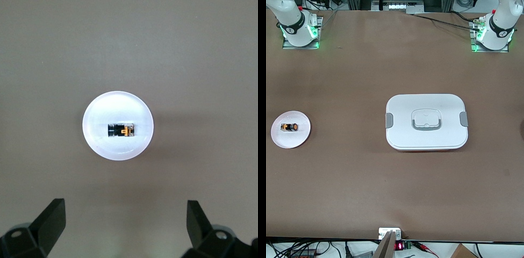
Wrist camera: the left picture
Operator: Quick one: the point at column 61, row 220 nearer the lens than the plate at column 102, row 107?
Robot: Yes
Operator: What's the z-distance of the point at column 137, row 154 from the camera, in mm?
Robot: The range from the camera to the point at column 137, row 154 is 559 millimetres.
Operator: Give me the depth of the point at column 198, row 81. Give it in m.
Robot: The point at column 198, row 81 has a depth from the camera of 0.531 metres.
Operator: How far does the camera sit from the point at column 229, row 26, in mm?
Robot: From where the picture was taken, the point at column 229, row 26 is about 500 millimetres away.
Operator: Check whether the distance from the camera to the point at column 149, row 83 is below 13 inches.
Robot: No
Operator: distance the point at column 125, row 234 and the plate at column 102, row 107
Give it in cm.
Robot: The direct distance between the point at column 125, row 234 and the plate at column 102, row 107 works out to 38.9 centimetres.
